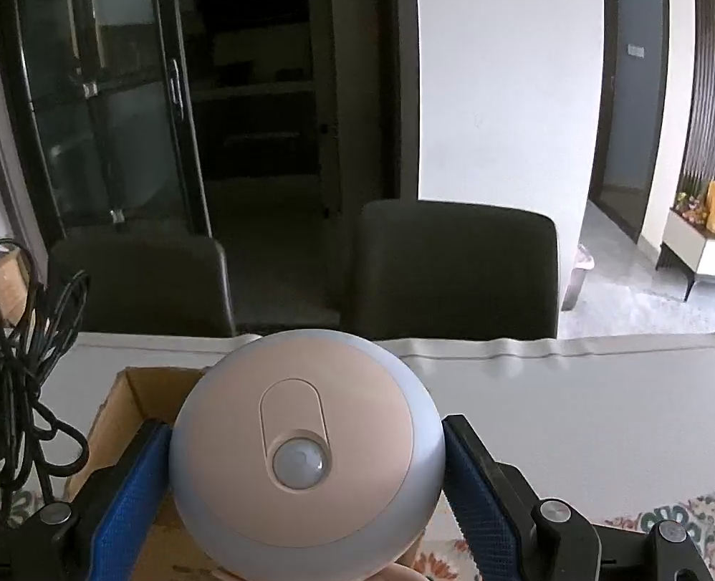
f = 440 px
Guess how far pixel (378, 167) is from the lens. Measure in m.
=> 1.523 metres.
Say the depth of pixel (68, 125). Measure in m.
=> 1.300 metres.
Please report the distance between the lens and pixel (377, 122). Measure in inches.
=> 56.6 inches.
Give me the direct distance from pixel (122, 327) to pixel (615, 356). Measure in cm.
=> 77.1 centimetres.
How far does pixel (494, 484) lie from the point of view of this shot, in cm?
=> 8.2 centimetres.
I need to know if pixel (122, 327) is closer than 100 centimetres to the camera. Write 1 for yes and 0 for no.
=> 1
